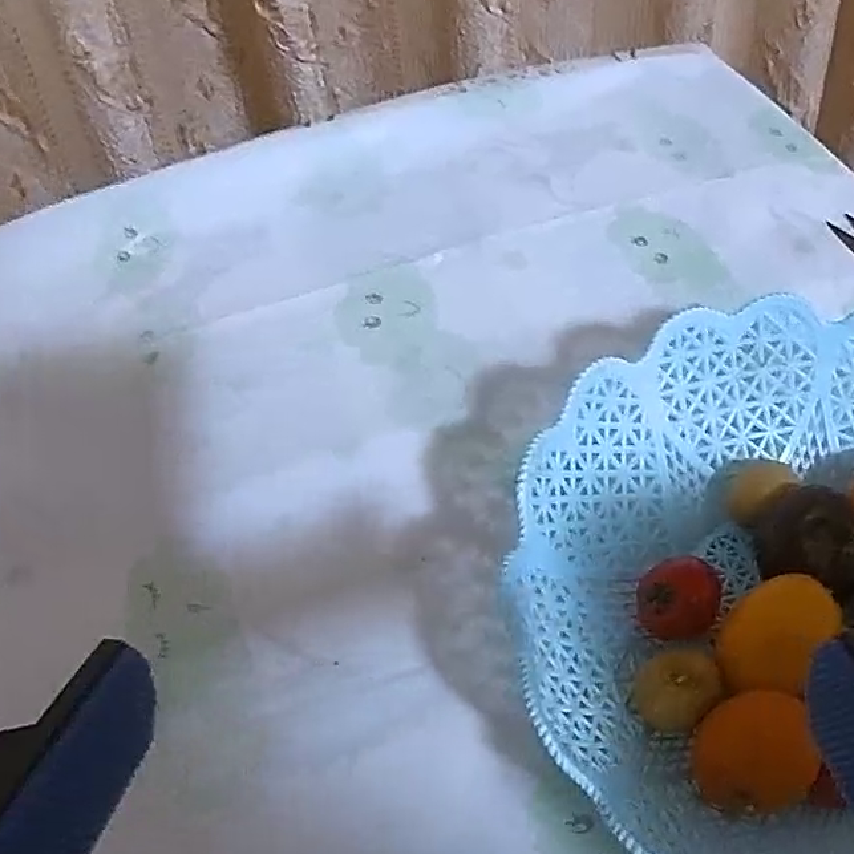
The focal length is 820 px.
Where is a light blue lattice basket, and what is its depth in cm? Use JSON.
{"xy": [623, 484], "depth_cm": 27.8}
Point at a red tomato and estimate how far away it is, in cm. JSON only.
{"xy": [683, 591], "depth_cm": 24.8}
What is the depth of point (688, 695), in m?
0.224
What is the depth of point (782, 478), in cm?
27.3
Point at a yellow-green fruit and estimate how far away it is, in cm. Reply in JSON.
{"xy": [675, 687], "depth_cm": 22.6}
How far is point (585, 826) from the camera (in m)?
0.230
